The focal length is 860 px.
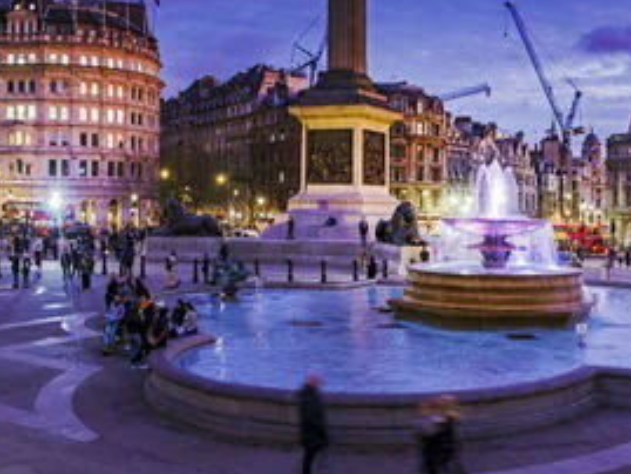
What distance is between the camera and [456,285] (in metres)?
23.0

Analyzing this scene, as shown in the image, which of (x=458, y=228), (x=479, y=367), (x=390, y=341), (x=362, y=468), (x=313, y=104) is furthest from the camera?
(x=313, y=104)

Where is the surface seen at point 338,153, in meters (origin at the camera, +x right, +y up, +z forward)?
(1.33, 4.50, 46.92)

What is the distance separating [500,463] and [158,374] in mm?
6328

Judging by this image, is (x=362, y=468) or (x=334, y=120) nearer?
(x=362, y=468)

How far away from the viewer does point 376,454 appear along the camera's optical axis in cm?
1204

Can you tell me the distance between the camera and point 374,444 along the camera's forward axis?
12.3 m

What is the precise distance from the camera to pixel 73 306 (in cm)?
3008

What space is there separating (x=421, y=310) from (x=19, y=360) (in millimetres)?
10228

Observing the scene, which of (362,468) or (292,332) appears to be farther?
(292,332)

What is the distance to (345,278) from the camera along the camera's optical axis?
37.7 metres

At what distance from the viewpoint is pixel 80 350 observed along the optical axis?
68.0ft

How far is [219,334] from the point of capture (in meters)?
21.4

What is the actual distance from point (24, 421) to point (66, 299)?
18.9 m

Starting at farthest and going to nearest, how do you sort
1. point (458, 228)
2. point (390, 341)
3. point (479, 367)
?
point (458, 228) > point (390, 341) > point (479, 367)

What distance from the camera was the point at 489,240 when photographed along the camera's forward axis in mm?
27848

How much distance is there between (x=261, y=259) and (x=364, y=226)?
20.4ft

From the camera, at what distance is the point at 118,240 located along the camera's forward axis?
60.4 m

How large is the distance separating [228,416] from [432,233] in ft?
192

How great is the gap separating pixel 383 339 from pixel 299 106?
26769 millimetres

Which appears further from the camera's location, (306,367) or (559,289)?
(559,289)

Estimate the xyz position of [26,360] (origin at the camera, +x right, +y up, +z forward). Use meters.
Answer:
(-6.24, -2.70, 19.59)

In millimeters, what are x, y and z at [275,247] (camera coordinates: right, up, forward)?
(-2009, -562, 45585)
